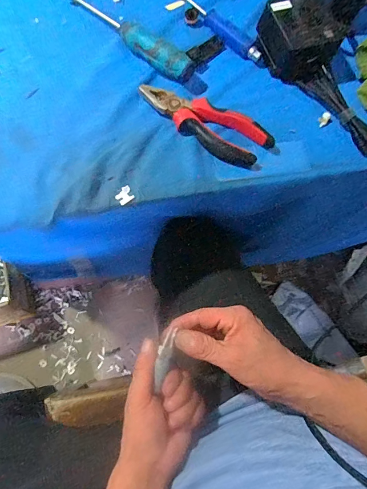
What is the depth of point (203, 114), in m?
0.382
